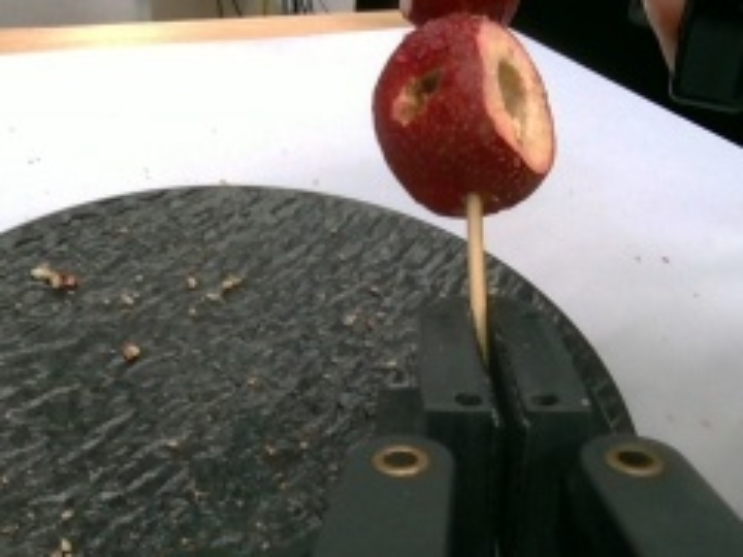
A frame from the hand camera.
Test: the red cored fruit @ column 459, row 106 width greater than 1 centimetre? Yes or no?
Yes
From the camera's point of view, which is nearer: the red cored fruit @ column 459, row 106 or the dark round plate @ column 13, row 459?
The red cored fruit
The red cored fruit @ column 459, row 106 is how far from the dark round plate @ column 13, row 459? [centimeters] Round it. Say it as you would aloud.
Fourteen centimetres
